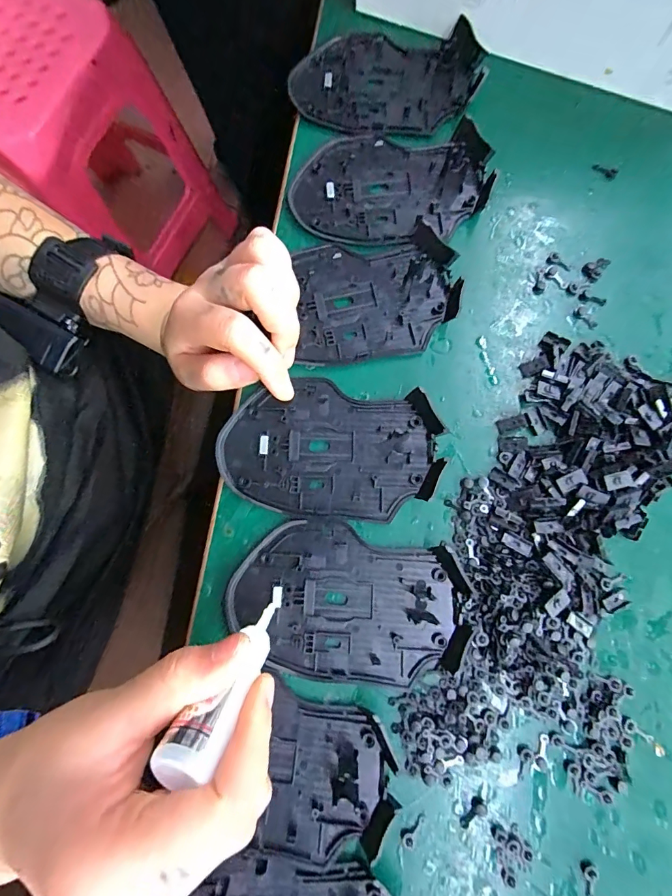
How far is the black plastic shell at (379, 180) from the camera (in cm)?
24.1
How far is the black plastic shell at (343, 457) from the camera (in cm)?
21.6
